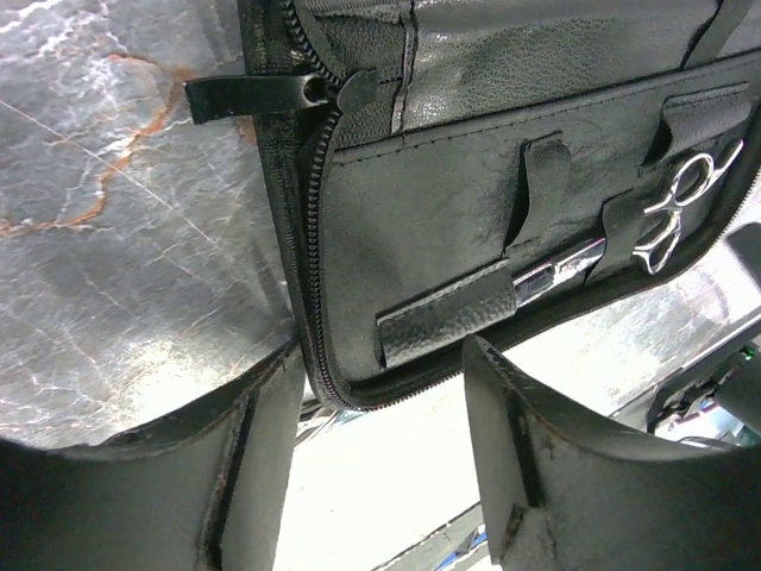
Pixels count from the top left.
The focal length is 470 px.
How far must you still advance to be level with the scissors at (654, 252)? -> 6 centimeters
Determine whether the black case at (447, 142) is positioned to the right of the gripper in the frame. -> yes
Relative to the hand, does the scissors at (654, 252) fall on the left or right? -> right
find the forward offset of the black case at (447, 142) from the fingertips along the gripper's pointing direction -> 3 centimeters
